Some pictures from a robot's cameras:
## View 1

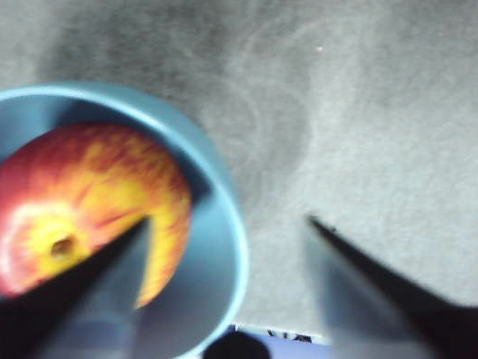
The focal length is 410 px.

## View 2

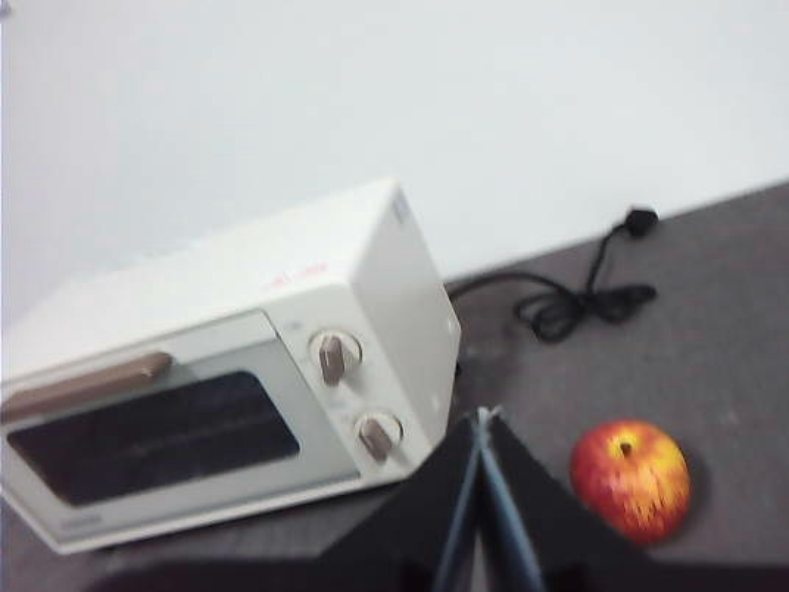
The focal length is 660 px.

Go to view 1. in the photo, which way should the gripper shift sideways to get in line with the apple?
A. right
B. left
B

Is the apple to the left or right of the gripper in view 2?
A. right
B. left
A

